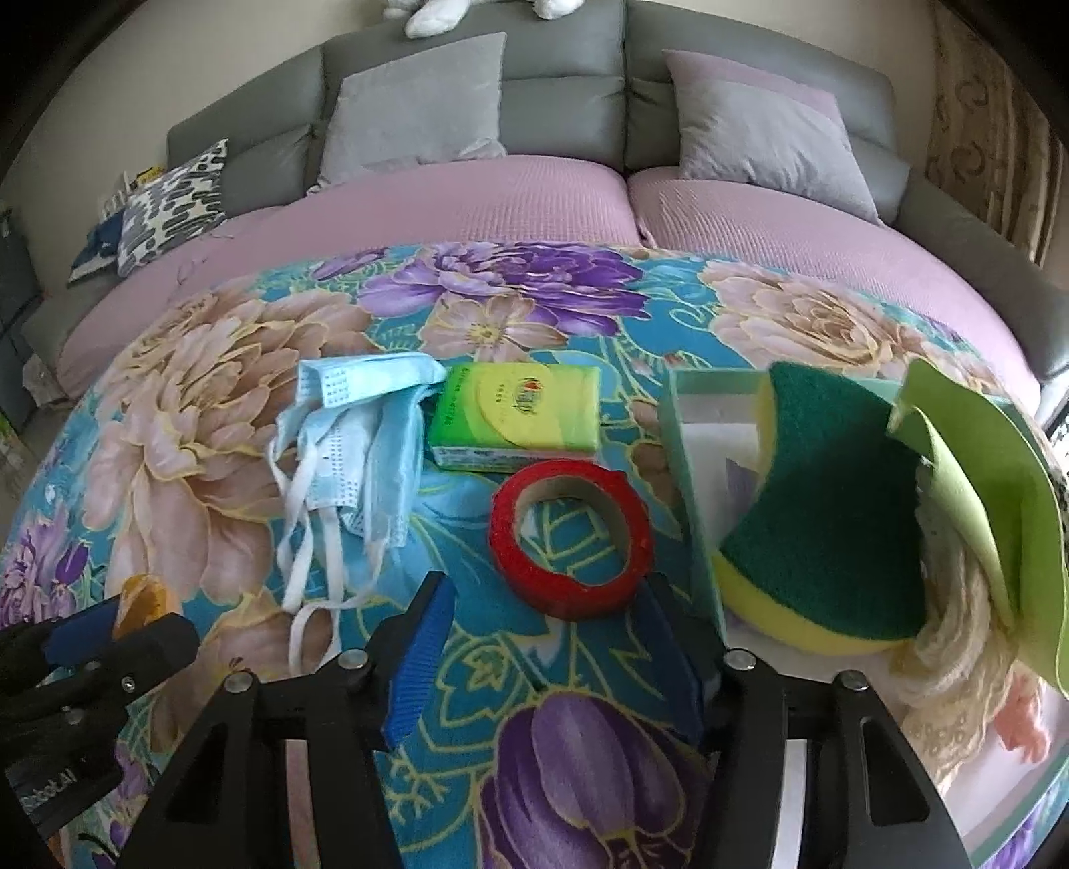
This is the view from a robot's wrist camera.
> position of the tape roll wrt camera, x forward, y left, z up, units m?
(0.122, -0.005, -0.038)
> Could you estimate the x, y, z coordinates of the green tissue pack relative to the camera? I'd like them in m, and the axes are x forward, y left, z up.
(0.151, 0.014, 0.020)
